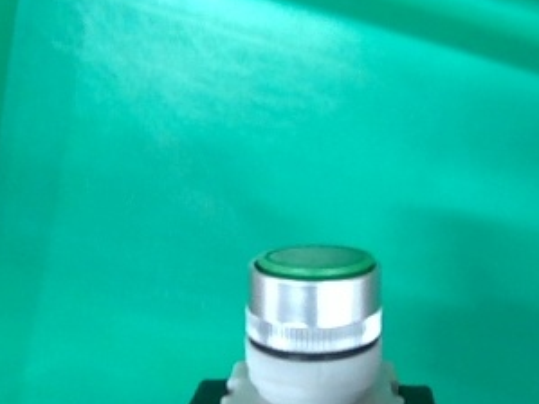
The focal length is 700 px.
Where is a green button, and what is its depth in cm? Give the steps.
Pixel: (310, 260)
Edge pixels: (256, 263), (374, 263)
Size in pixels = 374 - 256 = 118 px
Real size ≈ 2.3 cm
Depth = focal length · real size / size in pixels = 700 · 2.3 / 118 = 13.6 cm
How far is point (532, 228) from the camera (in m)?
0.228
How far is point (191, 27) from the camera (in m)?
0.228
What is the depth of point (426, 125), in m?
0.225
